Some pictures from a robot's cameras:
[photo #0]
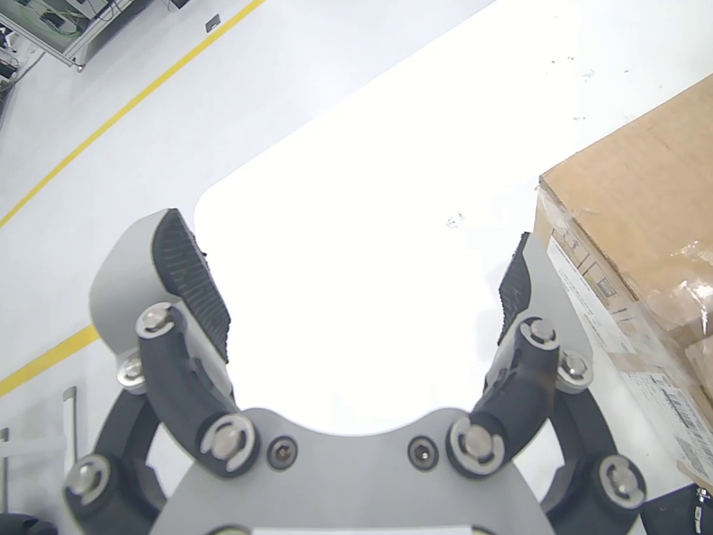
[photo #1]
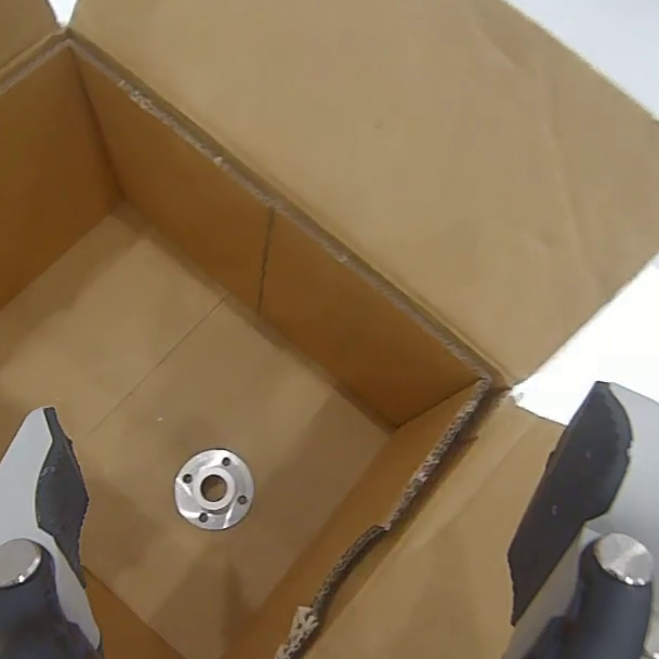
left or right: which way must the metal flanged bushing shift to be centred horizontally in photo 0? Left.
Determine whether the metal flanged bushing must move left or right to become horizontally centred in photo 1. Right.
